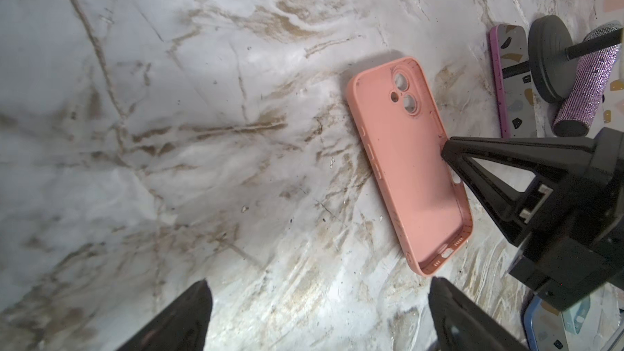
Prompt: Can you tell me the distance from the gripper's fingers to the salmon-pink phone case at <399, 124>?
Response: About 5.4 in

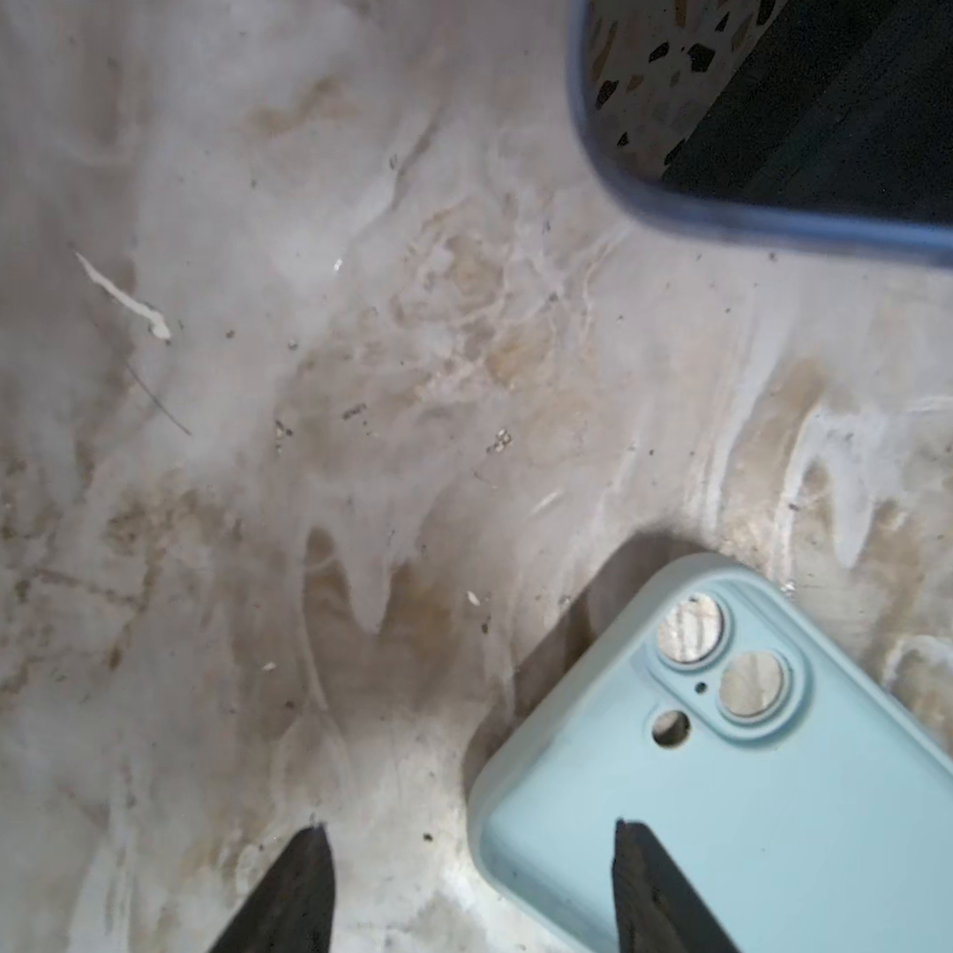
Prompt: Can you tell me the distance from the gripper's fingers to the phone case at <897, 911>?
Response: About 4.3 in

